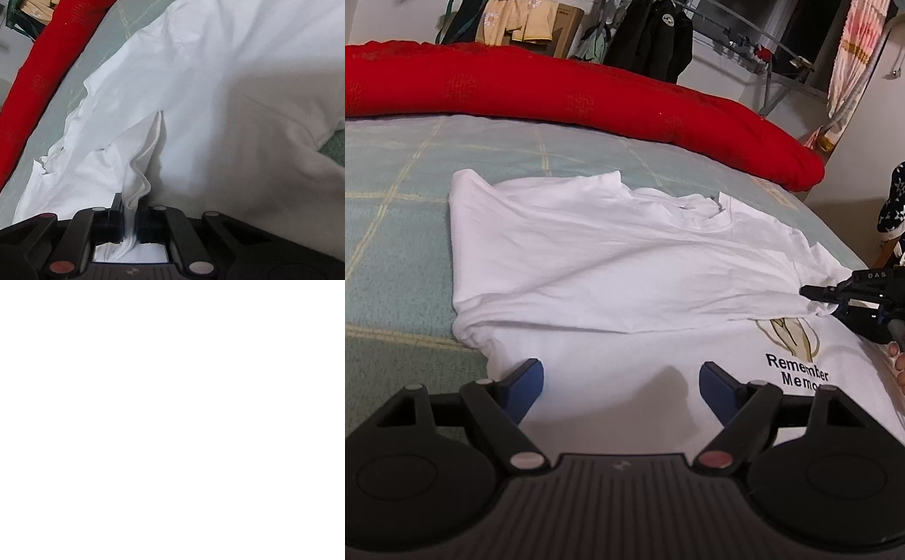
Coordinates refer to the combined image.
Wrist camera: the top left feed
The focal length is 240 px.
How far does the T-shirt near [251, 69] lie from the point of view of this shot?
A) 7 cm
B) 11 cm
B
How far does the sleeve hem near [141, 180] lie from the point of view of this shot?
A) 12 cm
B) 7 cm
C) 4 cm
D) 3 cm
A
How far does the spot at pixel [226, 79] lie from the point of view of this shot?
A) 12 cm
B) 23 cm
A
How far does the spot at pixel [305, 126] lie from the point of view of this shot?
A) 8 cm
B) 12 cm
A
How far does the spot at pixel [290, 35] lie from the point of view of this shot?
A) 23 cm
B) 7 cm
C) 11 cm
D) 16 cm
C
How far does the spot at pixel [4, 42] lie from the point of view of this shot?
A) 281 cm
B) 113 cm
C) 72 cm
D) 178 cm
D
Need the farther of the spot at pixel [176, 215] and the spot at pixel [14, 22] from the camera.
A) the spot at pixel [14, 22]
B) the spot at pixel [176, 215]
A
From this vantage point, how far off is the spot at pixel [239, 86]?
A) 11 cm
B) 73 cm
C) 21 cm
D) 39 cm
A
